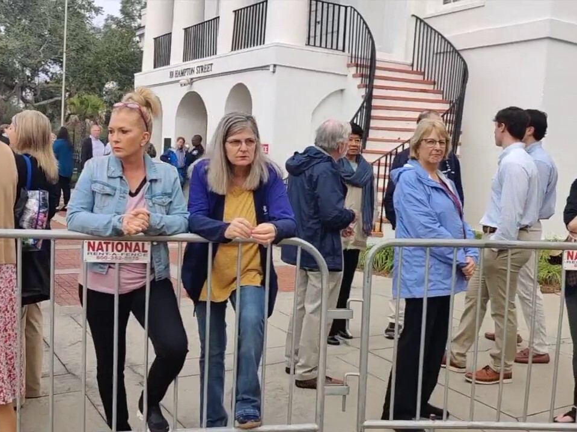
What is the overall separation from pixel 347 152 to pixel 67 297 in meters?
3.59

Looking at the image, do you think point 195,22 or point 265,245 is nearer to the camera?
point 265,245

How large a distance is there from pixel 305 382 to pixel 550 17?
888 cm

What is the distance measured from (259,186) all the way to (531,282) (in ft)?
9.90

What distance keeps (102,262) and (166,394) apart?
5.54 ft

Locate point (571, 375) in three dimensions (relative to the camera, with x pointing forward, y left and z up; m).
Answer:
(5.31, -2.27, -1.28)

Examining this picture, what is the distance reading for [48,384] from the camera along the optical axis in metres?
4.67

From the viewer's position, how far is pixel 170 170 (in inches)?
137

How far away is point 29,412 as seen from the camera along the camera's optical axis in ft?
13.5

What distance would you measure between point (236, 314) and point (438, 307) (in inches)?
50.3

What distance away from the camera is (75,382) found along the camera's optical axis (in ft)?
15.2

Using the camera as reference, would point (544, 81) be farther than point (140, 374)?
Yes

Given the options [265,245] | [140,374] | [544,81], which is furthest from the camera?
[544,81]

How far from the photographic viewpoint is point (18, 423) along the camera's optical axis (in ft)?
10.5

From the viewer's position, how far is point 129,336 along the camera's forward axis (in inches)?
229

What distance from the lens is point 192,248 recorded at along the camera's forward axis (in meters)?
3.48

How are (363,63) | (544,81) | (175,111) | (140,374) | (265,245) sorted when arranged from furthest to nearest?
1. (175,111)
2. (363,63)
3. (544,81)
4. (140,374)
5. (265,245)

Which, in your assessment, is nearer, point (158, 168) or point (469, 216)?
point (158, 168)

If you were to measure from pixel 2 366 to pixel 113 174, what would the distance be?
1192 millimetres

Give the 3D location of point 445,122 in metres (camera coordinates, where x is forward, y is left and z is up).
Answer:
(11.53, -2.75, 1.64)

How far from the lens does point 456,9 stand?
12.8 meters

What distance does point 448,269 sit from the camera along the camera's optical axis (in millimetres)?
3927

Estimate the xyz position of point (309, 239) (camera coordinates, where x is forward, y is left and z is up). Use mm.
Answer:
(4674, -152, -166)
